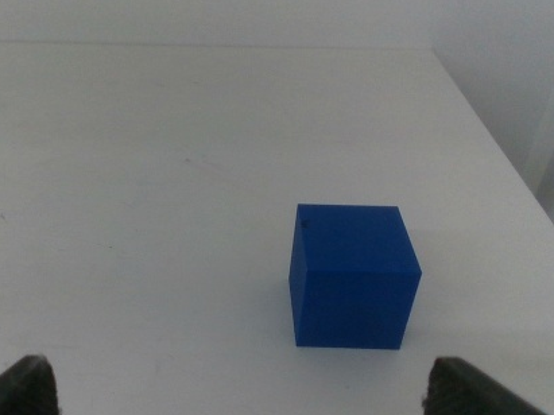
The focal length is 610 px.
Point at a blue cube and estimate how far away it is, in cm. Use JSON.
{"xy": [353, 263], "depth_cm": 27.5}
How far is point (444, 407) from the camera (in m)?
0.109
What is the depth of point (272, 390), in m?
0.286
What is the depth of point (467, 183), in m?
0.426
